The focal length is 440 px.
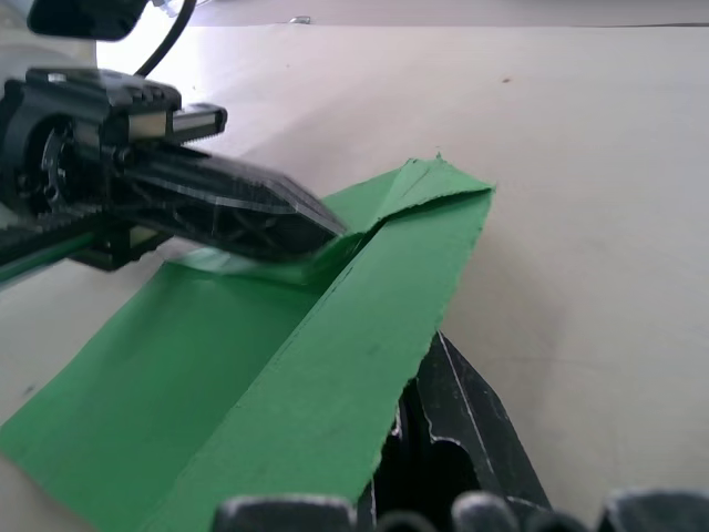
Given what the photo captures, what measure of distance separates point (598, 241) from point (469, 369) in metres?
0.09

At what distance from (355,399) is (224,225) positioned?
79 mm

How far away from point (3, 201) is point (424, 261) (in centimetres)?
13.8

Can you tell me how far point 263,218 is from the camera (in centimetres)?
12.1

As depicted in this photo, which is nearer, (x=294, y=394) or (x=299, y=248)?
(x=294, y=394)

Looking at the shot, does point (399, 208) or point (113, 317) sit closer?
point (399, 208)

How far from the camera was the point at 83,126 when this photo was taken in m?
0.13

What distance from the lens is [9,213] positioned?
13.9cm

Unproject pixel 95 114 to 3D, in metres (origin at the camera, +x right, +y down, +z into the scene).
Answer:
(-0.076, -0.043, 0.126)

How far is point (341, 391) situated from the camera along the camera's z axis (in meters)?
0.07

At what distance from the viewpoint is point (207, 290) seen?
0.502ft

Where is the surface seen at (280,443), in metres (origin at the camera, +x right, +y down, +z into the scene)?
(-0.011, 0.026, 0.062)

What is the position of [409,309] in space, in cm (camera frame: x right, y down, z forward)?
(0.9, 0.8, 7.2)

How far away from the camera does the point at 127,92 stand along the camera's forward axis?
13.4cm

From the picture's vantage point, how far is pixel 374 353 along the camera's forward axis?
0.07m

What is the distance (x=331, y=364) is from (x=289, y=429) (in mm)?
12

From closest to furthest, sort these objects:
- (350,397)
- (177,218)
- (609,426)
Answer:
(350,397) < (609,426) < (177,218)

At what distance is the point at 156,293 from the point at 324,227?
0.261 feet

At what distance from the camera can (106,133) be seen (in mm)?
127

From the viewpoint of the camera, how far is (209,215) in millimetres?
125

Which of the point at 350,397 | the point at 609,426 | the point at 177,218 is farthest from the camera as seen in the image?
the point at 177,218

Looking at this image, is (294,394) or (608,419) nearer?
(294,394)

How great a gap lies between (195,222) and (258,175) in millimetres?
23
